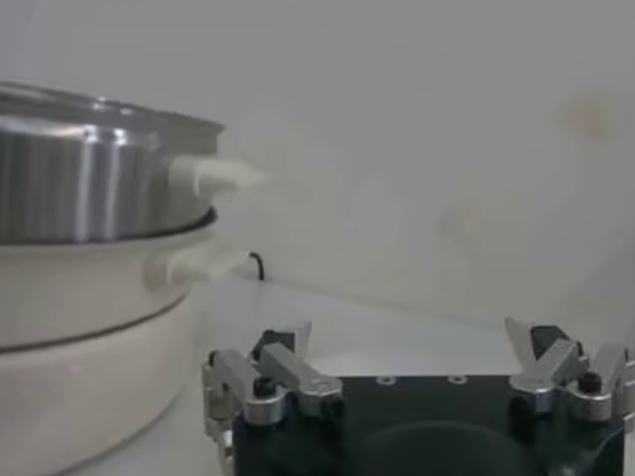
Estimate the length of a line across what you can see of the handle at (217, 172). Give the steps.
True size ≈ 2.5 cm
Edge pixels: (216, 196), (219, 158)
Size in pixels = sqrt((219 - 216)^2 + (196 - 158)^2) = 38 px
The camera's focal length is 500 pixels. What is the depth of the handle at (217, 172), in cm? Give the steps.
Depth = focal length * true size / size in pixels = 500 * 2.5 / 38 = 32.9 cm
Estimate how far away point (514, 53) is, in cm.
67.8
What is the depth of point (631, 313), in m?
0.71
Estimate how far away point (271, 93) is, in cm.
70.6
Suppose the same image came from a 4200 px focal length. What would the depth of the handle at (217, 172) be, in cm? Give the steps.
Depth = focal length * true size / size in pixels = 4200 * 2.5 / 38 = 276.3 cm
